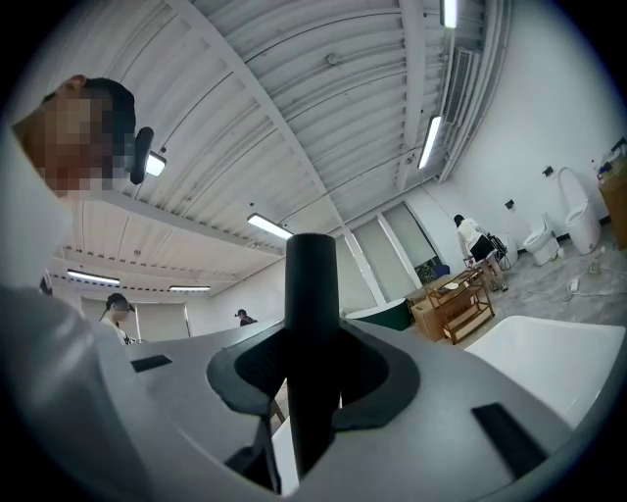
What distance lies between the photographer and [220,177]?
161.4 cm

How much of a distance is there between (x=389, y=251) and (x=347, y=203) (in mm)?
1627

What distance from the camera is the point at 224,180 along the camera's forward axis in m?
1.68

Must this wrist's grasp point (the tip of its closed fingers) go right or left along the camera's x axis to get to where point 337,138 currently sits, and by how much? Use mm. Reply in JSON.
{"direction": "right", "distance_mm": 338}

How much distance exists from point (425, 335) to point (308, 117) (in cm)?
339.8

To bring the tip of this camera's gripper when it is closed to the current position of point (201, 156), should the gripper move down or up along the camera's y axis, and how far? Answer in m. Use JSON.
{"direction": "up", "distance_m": 1.049}

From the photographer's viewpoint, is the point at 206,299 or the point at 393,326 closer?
the point at 393,326

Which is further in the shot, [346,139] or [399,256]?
[399,256]

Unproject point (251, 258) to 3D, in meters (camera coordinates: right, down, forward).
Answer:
(-1.804, 0.354, 4.106)

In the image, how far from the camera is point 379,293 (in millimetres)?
3294

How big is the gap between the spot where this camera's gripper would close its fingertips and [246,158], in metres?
1.98

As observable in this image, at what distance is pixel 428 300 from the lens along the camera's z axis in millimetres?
1958

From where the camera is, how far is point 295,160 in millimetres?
1847

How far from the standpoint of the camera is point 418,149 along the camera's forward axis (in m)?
2.14

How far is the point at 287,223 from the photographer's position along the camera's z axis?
3.19m

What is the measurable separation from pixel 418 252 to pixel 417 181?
5.923ft

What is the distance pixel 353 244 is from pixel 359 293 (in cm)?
128.0

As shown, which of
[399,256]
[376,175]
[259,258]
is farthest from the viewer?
[259,258]

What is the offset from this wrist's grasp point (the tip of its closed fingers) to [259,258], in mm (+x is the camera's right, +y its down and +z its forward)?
(-1630, 314, 4198)

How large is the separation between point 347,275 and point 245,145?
136.83 inches

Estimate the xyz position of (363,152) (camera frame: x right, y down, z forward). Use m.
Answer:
(0.825, -1.529, 2.111)

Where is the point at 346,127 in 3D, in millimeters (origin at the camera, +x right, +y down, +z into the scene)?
(436, -1564, 1628)

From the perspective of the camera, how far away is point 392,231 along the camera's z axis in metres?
3.47

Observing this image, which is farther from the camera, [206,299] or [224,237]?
[206,299]

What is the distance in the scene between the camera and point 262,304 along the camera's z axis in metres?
4.36

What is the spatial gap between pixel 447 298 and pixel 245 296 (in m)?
5.29

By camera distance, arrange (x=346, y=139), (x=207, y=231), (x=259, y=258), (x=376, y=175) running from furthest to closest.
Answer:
(x=259, y=258)
(x=376, y=175)
(x=207, y=231)
(x=346, y=139)
